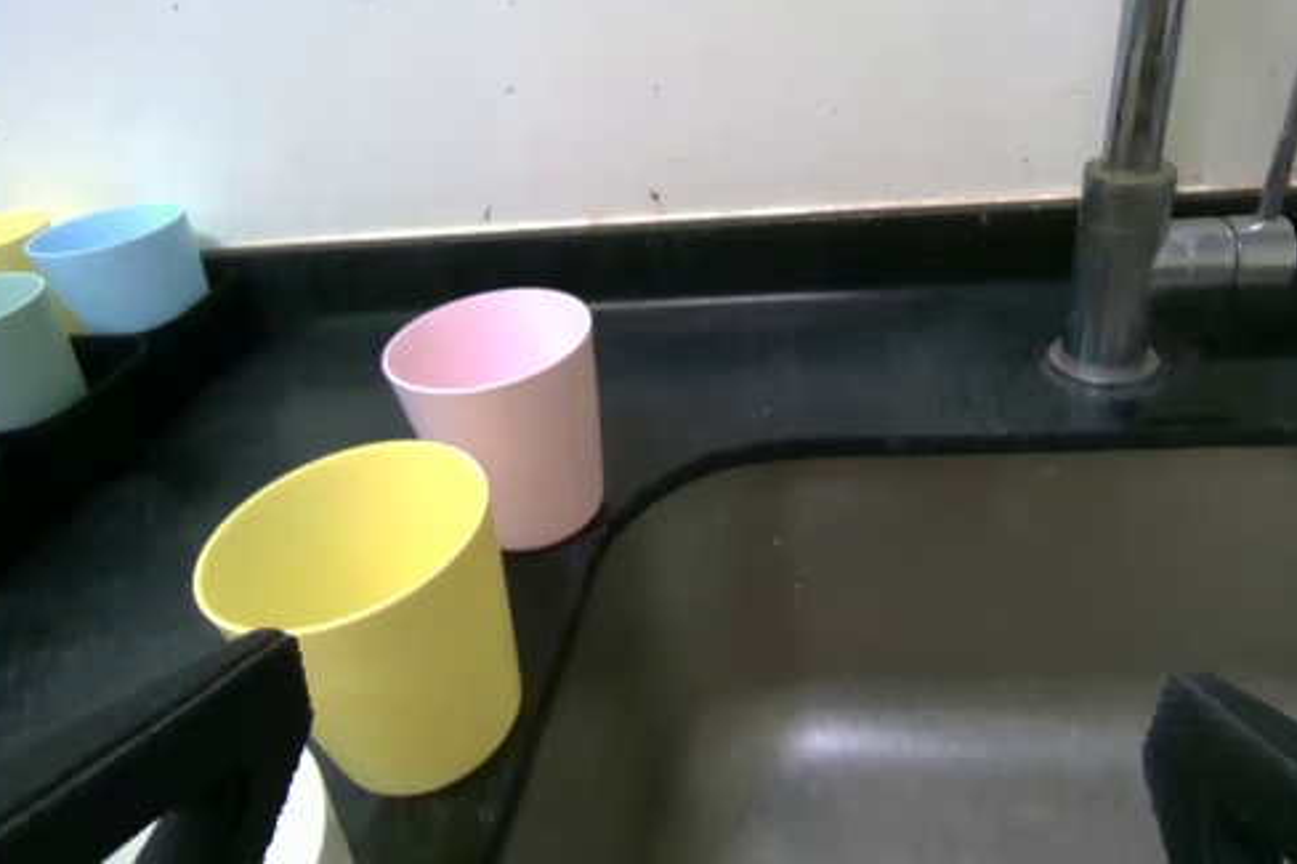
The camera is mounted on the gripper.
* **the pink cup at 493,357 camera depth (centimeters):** 33.8
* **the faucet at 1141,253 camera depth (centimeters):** 35.7
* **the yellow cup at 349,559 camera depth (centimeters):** 26.2
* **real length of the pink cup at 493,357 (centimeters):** 9.8
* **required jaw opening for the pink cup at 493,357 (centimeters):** 6.1
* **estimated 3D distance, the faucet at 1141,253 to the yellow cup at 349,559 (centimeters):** 31.9
